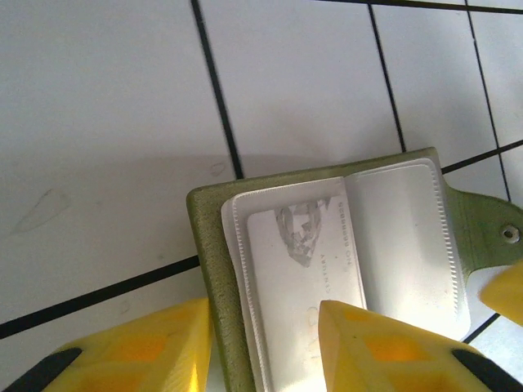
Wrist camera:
the olive-green card holder at column 214, row 270 lateral offset from jaws (cm; use signs: + is right) ... -1.5
the white credit card at column 306, row 261 lateral offset from jaws (cm; use signs: + is right) ... 1.6
remaining stroke from the jaw tips to the white credit card at column 306, row 261 (cm) ... 2.7
the olive-green card holder at column 214, row 270 approach depth from the jaw tips (cm) ... 1.0
